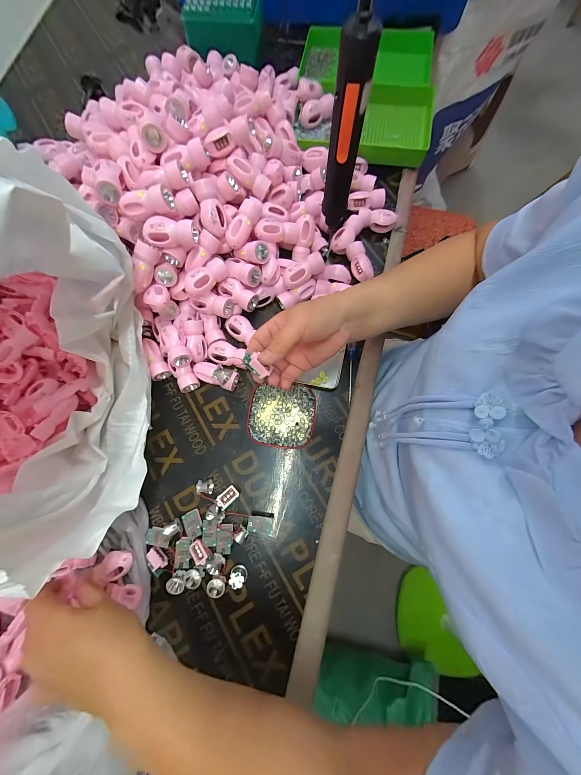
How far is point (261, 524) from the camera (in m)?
0.358
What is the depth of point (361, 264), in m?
0.422
